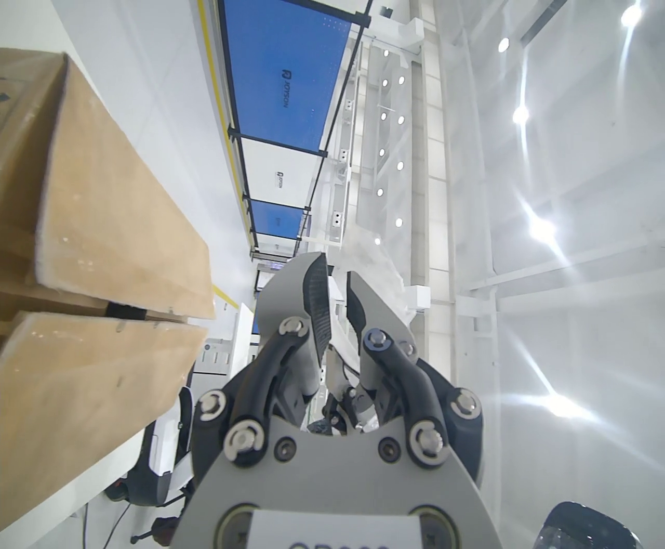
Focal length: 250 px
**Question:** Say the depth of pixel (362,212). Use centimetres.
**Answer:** approx. 736.3 cm

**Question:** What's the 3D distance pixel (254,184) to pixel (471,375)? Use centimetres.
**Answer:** approx. 543.9 cm

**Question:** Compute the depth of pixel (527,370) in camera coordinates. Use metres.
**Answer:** approx. 4.172 m

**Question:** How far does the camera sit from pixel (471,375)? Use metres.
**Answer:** approx. 5.072 m

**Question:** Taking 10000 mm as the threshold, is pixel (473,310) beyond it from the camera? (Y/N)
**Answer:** N

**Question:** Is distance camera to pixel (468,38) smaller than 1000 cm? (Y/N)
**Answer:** Y

